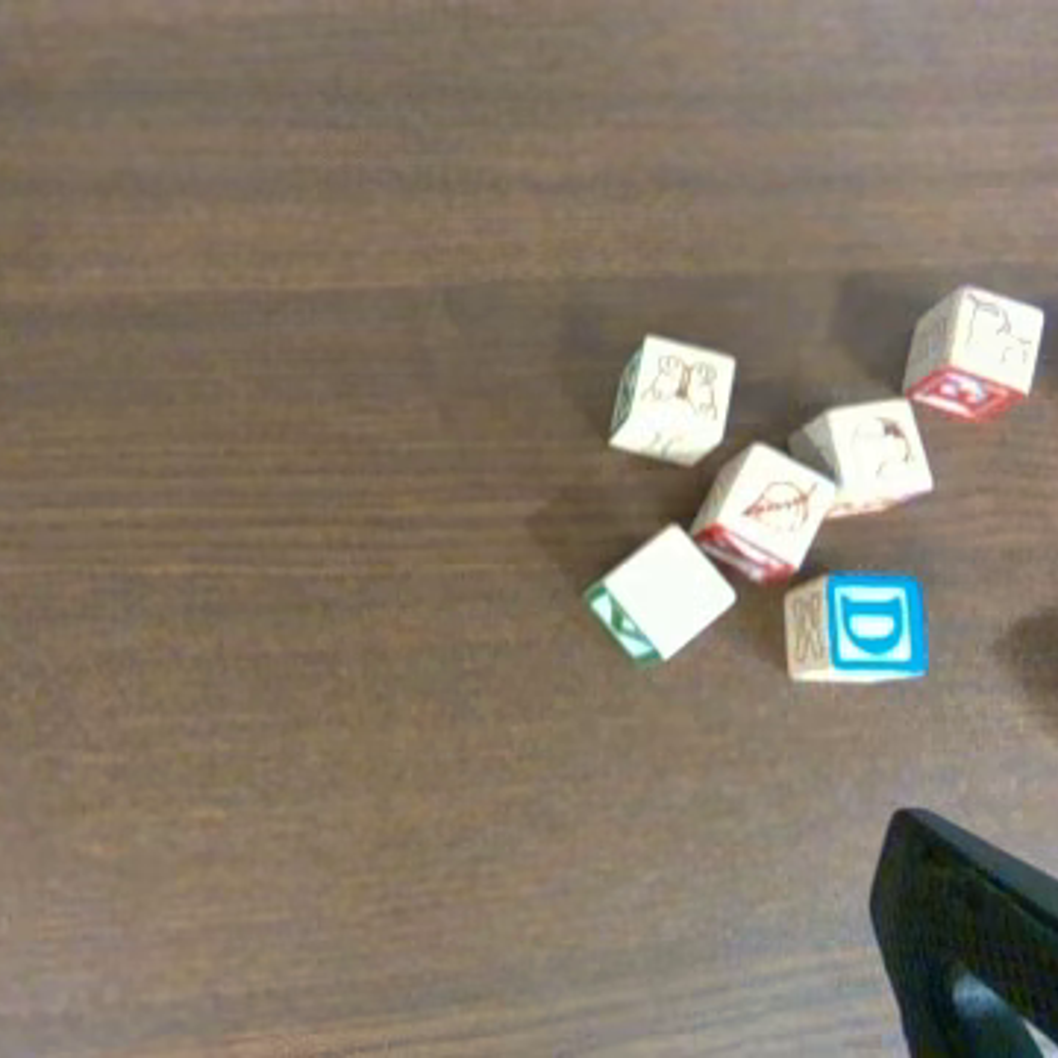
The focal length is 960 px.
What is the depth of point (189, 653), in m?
0.311
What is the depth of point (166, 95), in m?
0.360
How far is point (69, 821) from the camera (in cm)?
29.7
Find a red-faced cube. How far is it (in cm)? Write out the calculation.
Pixel: (977, 333)
Opposite edges: (956, 417), (991, 292)
Span in the image = sqrt((991 - 956)^2 + (417 - 292)^2) = 130 px
True span ≈ 4.3 cm
Distance = focal length * true span / span in the image = 960 * 4.3 / 130 = 31.8 cm
